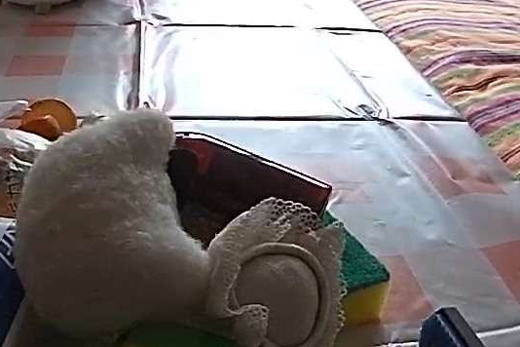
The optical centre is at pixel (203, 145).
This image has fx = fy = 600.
**From the gripper camera's point of view, where exactly is the fluffy white toy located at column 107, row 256? Please answer with x, y, z in cm using the axes x right, y down, z forward.**
(-3.6, 3.7, 21.6)

